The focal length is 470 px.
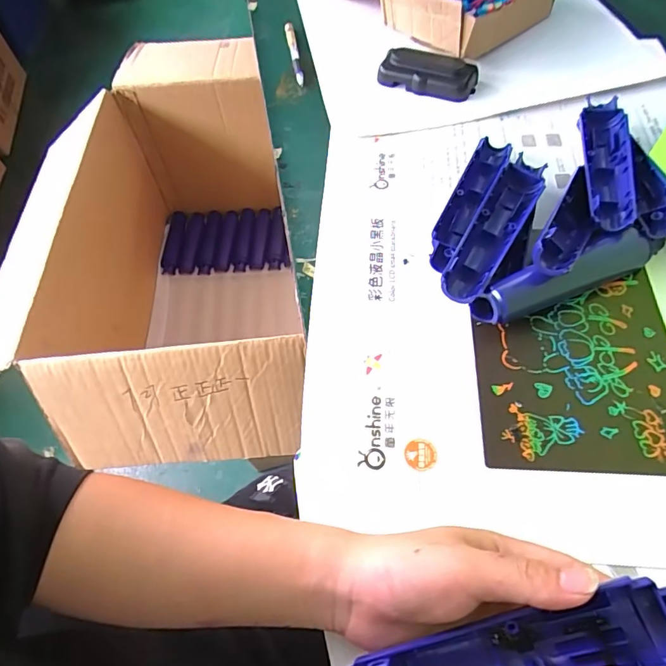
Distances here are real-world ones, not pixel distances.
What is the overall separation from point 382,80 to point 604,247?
33.1 cm

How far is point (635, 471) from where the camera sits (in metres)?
0.308

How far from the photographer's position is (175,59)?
1040 millimetres

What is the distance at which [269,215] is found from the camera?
3.504ft

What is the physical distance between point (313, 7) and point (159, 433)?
0.640m

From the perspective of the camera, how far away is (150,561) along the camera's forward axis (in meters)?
0.261

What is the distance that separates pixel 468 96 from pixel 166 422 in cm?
53.1

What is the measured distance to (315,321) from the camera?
1.248 ft

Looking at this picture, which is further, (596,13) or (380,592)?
(596,13)

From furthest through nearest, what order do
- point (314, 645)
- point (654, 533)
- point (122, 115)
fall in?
point (122, 115)
point (314, 645)
point (654, 533)

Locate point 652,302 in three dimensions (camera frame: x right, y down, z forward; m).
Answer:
(0.258, -0.025, 0.379)

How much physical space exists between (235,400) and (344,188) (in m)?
0.280

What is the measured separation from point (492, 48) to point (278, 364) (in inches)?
18.50

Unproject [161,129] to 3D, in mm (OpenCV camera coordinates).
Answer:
(-338, -400, 920)

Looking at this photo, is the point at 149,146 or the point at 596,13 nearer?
the point at 596,13

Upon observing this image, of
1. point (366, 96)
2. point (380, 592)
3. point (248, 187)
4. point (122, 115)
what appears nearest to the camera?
point (380, 592)

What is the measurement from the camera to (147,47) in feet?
3.280

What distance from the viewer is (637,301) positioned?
380 millimetres

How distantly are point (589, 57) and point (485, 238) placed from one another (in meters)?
0.387

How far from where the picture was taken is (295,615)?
255mm

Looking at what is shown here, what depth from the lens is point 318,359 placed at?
36.1 cm

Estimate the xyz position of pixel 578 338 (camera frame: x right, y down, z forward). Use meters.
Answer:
(0.191, 0.004, 0.363)

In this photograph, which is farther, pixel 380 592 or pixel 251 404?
pixel 251 404
